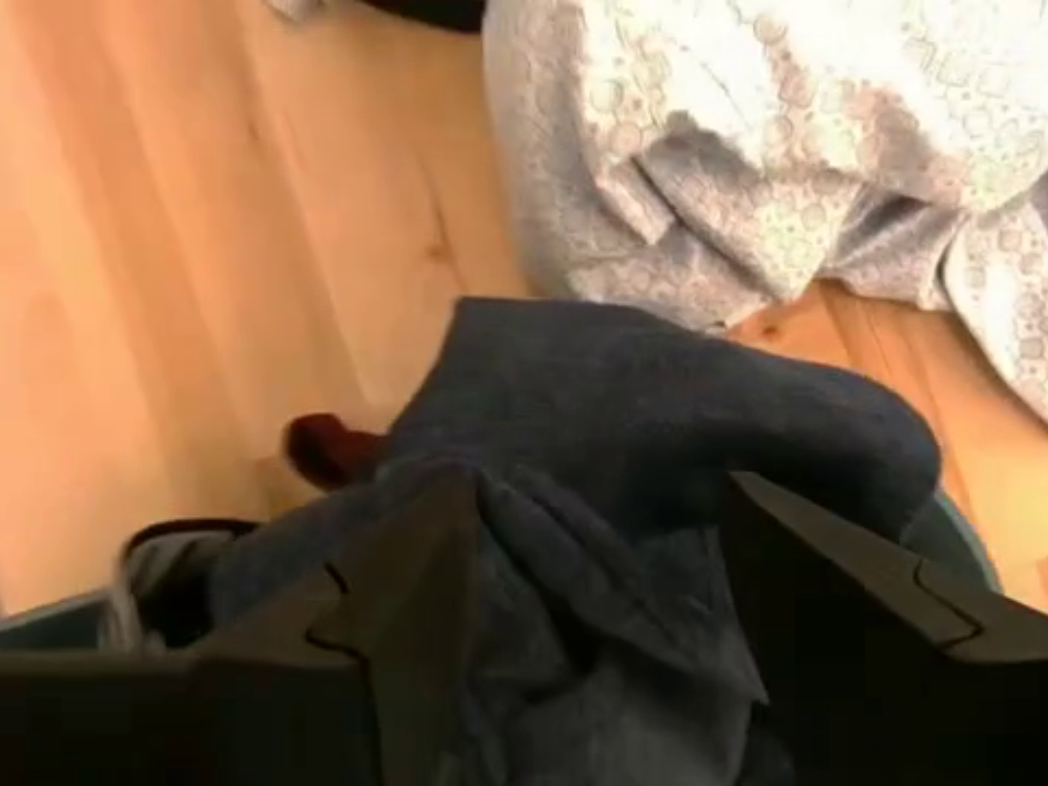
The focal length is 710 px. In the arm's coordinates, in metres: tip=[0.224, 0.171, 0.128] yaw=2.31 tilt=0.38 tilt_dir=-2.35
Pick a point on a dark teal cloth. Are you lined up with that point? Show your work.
Dark teal cloth: at (614, 544)
Where the gripper would land: (609, 506)
Offset right in the image ~ 0.002 m
Offset up in the image ~ -0.006 m
Image right, in the arm's axes = (cos(yaw), sin(yaw)) = (cos(2.31), sin(2.31)) = (-0.674, 0.739)
Image up, in the arm's axes = (-sin(yaw), cos(yaw)) = (-0.739, -0.674)
Move = offset right * image right + offset up * image up = 0.002 * (-0.674, 0.739) + (-0.006) * (-0.739, -0.674) = (0.003, 0.006) m
Goal = tip + move = (0.224, 0.171) + (0.003, 0.006) = (0.227, 0.177) m
Distance to move = sqrt(0.003**2 + 0.006**2) = 0.007 m
Lined up (within 0.02 m)? 0.007 < 0.02, so yes
